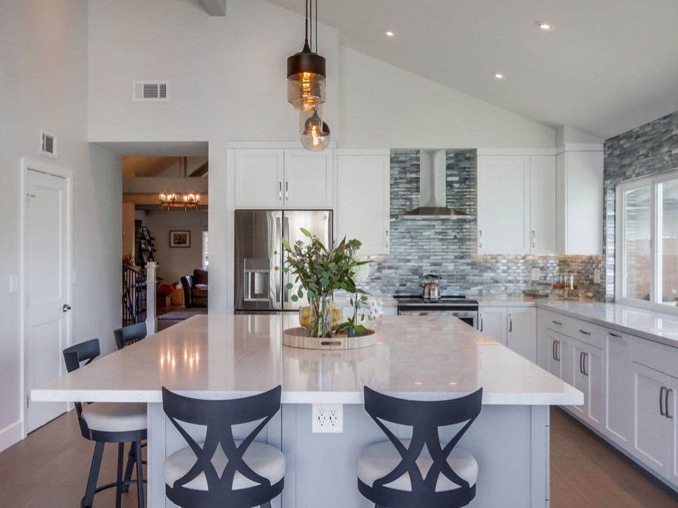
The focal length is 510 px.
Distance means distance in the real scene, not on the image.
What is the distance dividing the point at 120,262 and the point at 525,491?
4.80m

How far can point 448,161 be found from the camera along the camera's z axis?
546 centimetres

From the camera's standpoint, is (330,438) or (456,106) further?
(456,106)

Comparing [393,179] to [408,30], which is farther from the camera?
[393,179]

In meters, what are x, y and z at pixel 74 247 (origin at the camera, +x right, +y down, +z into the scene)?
(-2.41, -0.06, 4.61)

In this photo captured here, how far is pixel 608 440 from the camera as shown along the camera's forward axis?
359cm

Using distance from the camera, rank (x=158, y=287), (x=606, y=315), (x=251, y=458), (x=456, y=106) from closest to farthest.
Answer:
(x=251, y=458), (x=606, y=315), (x=456, y=106), (x=158, y=287)

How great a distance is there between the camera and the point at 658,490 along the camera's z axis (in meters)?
2.97

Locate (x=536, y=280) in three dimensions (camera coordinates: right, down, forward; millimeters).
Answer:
(2082, 277, 5446)

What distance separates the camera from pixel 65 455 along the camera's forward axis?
3479 mm

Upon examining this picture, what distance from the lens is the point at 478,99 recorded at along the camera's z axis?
5.18 m

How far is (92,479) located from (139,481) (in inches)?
8.5

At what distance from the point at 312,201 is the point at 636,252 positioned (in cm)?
288

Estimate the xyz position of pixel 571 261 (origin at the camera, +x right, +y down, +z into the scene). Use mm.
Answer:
(2391, 82, 5300)

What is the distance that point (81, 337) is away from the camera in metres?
4.71

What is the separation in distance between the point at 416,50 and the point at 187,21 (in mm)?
2180

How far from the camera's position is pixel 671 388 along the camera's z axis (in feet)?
9.24

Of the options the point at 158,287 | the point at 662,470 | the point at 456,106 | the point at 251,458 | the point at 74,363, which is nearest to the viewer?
the point at 251,458

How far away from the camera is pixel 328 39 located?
16.0 feet

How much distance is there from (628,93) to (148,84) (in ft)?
13.3

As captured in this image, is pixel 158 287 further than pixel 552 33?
Yes

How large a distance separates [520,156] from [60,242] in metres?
4.39

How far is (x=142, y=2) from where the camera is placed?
190 inches
